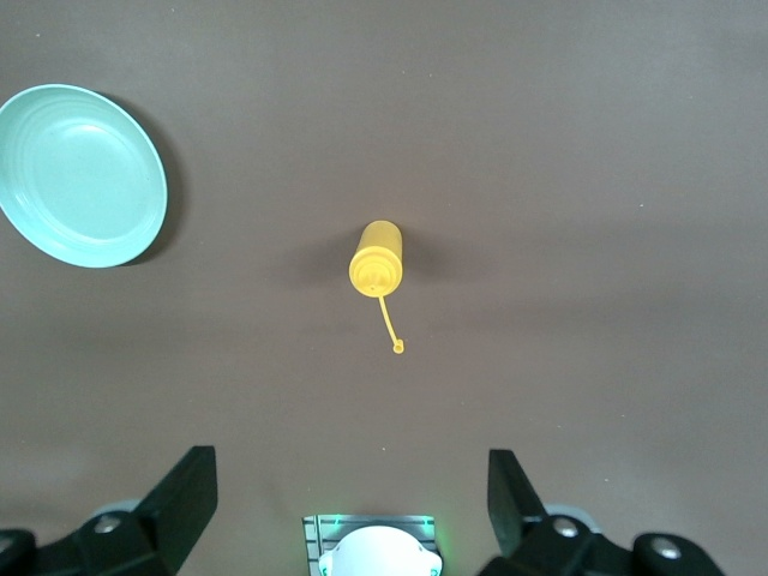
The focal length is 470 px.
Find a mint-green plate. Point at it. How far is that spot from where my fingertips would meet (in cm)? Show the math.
Where the fingertips would meet: pixel (356, 459), depth ≈ 16.4 cm
Mint-green plate: pixel (84, 191), depth ≈ 53.3 cm
Ahead = object depth - fingertip depth = 53.3 - 16.4 = 36.9 cm
Right of the fingertips ≈ -34.0 cm
Down from the fingertips ≈ -17.4 cm
Straight-line distance = √(ahead² + right² + down²) = √(36.9² + (-34.0)² + (-17.4)²) = 53.1 cm
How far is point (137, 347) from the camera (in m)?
0.607
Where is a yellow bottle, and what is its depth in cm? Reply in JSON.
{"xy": [377, 261], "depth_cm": 40.6}
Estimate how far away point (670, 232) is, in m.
0.533
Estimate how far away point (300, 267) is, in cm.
56.1
